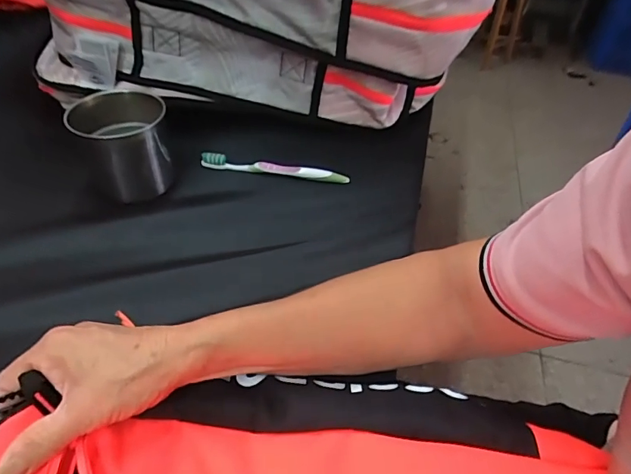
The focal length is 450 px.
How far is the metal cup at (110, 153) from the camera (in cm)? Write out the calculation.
Edge pixels: (122, 90), (122, 202)
True span across the line of sight ≈ 13.1 cm
Apparent span = 202 - 90 = 112 px
Distance from the camera = focal length × true span / apparent span = 450 × 13.1 / 112 = 52.6 cm
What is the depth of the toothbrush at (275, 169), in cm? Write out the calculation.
Edge pixels: (200, 159), (350, 180)
True span across the line of sight ≈ 19.1 cm
Apparent span = √((350 - 200)² + (180 - 159)²) = 151 px
Distance from the camera = focal length × true span / apparent span = 450 × 19.1 / 151 = 56.9 cm
